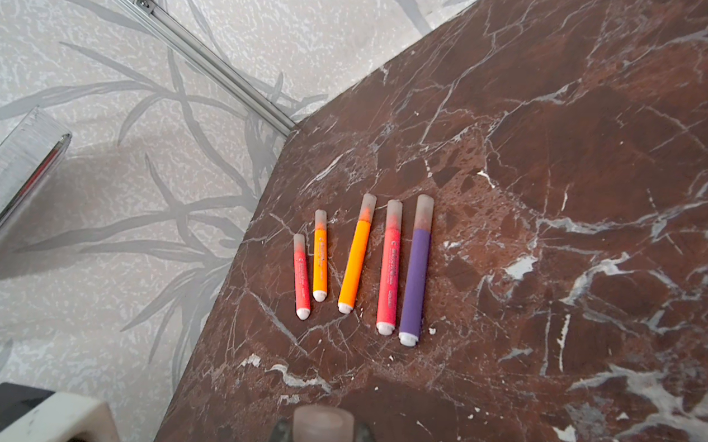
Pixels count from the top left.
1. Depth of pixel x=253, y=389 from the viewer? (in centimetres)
43.5 centimetres
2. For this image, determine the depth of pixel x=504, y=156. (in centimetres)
33.8 centimetres
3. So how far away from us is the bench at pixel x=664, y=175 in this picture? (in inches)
9.5 inches
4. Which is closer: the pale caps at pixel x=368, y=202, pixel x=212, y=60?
The pale caps at pixel x=368, y=202
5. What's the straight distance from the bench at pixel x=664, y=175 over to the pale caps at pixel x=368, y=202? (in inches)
10.1 inches
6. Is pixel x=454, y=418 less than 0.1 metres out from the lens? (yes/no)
No
